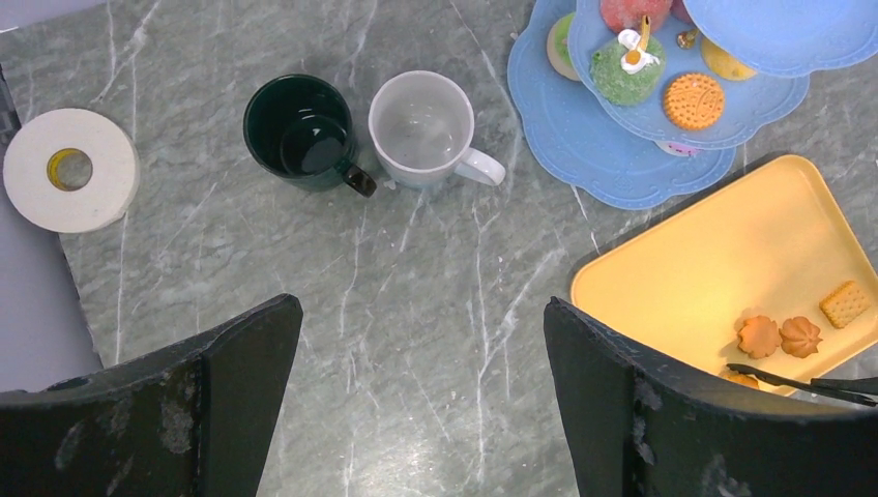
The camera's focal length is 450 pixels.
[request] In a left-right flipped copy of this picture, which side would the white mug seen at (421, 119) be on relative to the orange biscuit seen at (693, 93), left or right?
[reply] Right
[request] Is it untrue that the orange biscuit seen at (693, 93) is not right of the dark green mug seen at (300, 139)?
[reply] Yes
